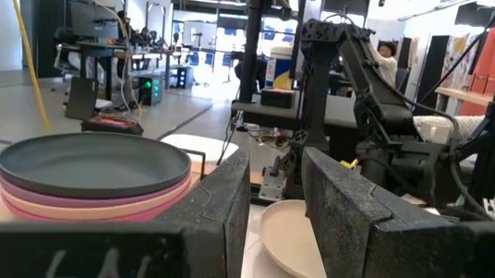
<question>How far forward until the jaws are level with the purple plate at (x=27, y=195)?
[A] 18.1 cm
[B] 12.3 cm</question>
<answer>B</answer>
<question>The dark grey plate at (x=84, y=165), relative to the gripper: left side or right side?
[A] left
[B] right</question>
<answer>A</answer>
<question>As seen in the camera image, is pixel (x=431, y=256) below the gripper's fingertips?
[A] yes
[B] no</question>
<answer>A</answer>
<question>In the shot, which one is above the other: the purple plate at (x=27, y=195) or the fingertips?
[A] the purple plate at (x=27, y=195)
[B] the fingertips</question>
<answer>B</answer>
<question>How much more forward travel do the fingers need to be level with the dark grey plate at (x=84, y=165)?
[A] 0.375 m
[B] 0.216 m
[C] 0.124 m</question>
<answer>B</answer>
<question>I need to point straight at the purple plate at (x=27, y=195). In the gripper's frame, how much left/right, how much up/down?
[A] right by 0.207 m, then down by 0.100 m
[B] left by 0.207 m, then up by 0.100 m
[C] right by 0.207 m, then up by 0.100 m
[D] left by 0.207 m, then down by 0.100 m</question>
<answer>D</answer>
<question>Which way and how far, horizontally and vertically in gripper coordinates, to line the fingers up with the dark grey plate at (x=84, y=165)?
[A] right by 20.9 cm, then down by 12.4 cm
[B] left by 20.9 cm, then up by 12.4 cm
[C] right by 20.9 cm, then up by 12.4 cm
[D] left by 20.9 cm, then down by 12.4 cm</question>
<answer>D</answer>
